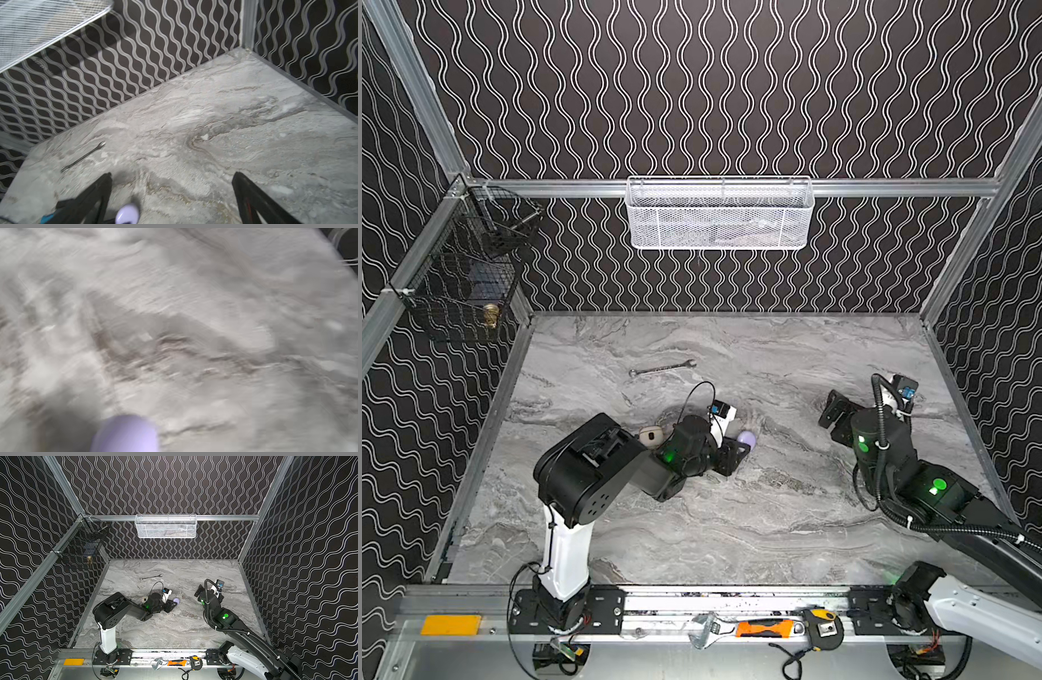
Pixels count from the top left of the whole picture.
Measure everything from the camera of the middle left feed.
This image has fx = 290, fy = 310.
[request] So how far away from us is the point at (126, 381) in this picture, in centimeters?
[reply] 13.8 centimeters
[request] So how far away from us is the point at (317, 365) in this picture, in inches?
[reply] 11.0 inches
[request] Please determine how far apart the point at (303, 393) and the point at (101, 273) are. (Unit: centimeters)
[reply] 17.4 centimeters
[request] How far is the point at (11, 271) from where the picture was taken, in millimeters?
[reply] 126 millimeters
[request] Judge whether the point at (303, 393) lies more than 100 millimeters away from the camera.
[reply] yes
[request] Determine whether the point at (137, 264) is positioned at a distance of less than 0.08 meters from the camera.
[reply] no
